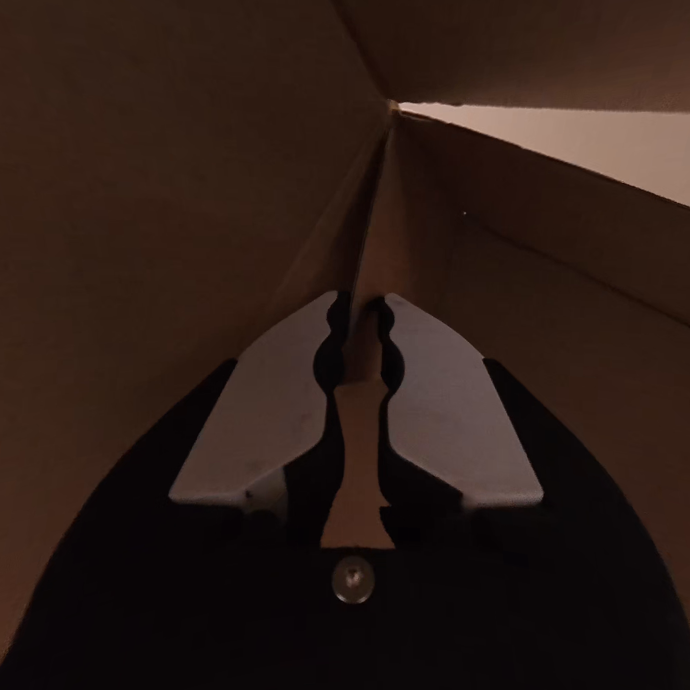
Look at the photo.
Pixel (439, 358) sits 9 centimetres from the camera.
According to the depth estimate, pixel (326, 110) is 10 centimetres from the camera.
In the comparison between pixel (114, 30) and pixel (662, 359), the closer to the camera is pixel (114, 30).
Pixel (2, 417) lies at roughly 7 centimetres from the camera.
